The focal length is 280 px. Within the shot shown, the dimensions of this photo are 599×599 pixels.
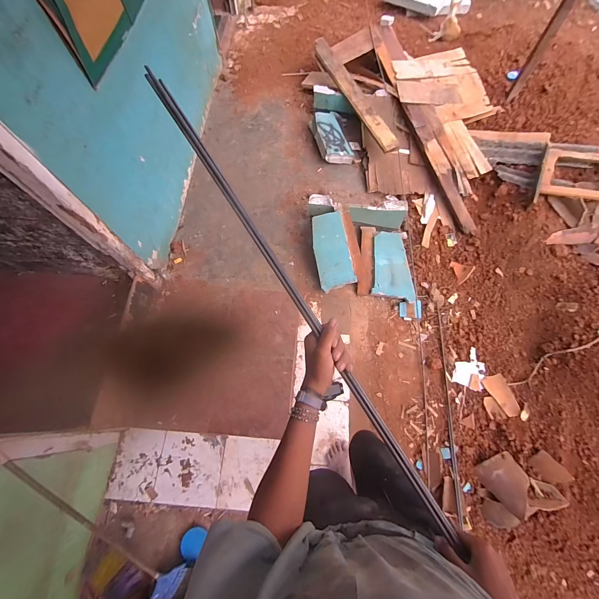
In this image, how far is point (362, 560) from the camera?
336 millimetres

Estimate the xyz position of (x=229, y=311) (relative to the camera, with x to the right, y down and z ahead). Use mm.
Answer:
(-401, 71, 1607)

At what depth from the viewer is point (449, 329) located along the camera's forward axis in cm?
164.0

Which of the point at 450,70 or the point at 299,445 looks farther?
the point at 450,70

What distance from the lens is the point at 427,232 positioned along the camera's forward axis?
1.916 metres

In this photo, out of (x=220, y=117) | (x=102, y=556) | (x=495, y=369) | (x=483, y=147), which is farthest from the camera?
(x=220, y=117)

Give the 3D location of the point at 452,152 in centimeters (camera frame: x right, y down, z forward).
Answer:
(109.5, -105.3, 201.3)

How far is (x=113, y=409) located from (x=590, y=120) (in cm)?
334.0

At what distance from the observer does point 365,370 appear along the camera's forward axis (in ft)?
5.039

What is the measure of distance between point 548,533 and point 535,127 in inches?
96.56

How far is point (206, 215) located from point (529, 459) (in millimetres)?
2224

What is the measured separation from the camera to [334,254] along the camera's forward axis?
5.461ft

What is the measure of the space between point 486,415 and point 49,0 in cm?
244.3

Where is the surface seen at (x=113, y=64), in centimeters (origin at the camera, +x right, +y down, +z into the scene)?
(-82.9, -104.8, 125.4)

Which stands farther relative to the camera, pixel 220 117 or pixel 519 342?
pixel 220 117

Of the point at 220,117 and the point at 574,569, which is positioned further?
the point at 220,117

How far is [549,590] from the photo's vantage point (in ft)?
4.010

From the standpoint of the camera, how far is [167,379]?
147.3cm

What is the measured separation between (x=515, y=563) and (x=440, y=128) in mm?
2522

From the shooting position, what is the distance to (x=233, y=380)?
1462 mm

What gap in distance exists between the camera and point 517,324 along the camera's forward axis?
1.606 m

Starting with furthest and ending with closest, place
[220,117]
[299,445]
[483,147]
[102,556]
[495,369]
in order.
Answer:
1. [220,117]
2. [483,147]
3. [495,369]
4. [102,556]
5. [299,445]

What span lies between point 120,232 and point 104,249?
0.108 m
